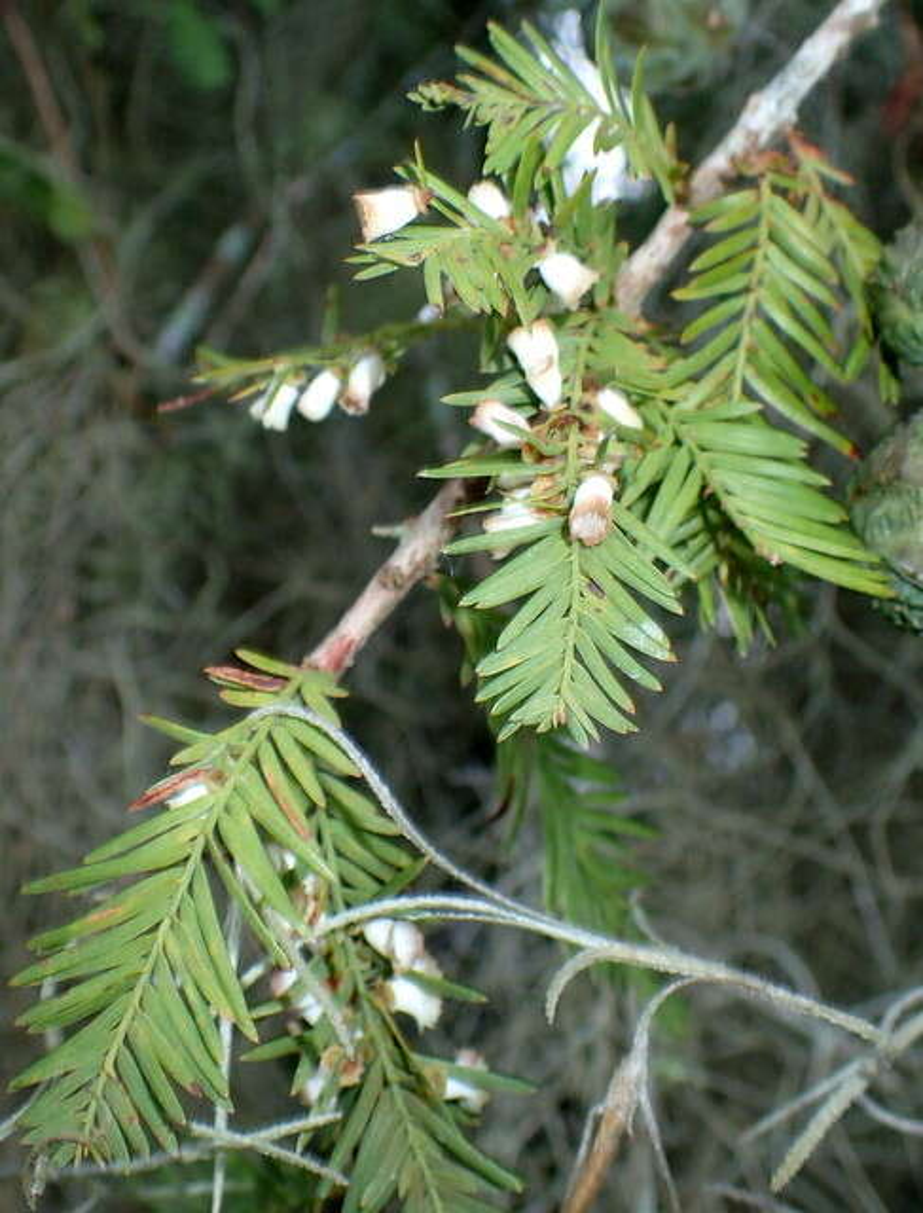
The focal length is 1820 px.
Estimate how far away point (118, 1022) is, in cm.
19.5
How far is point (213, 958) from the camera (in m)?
0.195
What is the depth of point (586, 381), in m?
0.201
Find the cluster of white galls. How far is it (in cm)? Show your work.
Pixel: (391, 992)
Edges: (271, 848), (474, 1111)
Size in the image = √((474 - 271)² + (1111 - 848)²) = 332 px
Physical size ≈ 3.9 cm
Depth = focal length × physical size / size in the image = 1820 × 3.9 / 332 = 21.4 cm
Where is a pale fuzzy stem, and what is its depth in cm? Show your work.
Pixel: (541, 920)
Edges: (251, 715), (882, 1039)
Size in the image = √((882 - 251)² + (1039 - 715)²) = 709 px
Physical size ≈ 8.2 cm
Depth = focal length × physical size / size in the image = 1820 × 8.2 / 709 = 21.0 cm
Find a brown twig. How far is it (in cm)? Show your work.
Pixel: (389, 582)
Edges: (325, 668), (461, 484)
Size in the image = √((461 - 325)² + (668 - 484)²) = 229 px
Physical size ≈ 2.7 cm
Depth = focal length × physical size / size in the image = 1820 × 2.7 / 229 = 21.5 cm
